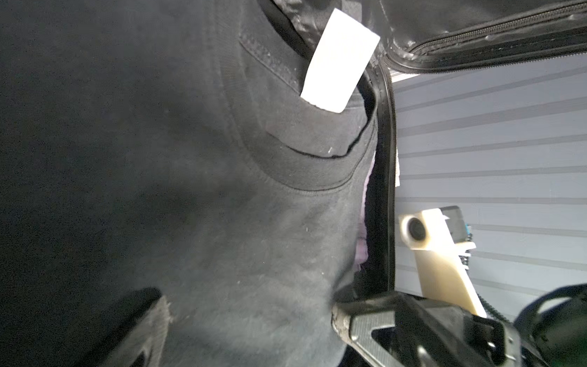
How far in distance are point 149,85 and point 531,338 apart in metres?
0.311

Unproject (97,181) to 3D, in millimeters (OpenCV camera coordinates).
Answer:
(-65, -1, 74)

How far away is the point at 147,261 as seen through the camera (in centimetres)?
8.6

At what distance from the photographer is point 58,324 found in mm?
67

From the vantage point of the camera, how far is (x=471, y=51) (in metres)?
0.260

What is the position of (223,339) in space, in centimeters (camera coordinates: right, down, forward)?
(-3.5, 7.1, 11.5)

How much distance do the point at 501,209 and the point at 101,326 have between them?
0.697 m

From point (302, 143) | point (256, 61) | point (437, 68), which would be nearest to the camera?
point (256, 61)

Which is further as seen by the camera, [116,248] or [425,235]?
[425,235]

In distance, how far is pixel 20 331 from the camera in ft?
0.200

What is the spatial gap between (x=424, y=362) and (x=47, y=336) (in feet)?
0.388

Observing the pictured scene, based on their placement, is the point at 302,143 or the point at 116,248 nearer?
the point at 116,248

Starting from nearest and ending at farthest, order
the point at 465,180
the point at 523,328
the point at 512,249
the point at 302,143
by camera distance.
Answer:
the point at 302,143
the point at 523,328
the point at 512,249
the point at 465,180

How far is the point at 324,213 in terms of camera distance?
0.559 ft

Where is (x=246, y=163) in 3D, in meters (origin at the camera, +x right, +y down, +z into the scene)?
(-0.024, -0.009, 0.117)

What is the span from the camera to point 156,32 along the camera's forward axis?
0.082 metres

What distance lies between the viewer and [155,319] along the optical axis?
0.285 ft

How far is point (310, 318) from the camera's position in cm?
16.3

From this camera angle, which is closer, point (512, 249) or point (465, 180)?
point (512, 249)

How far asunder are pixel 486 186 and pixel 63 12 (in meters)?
0.710

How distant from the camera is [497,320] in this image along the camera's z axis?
0.567 ft

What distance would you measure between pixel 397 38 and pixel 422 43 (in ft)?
0.102

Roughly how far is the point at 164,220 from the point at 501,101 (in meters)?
0.722
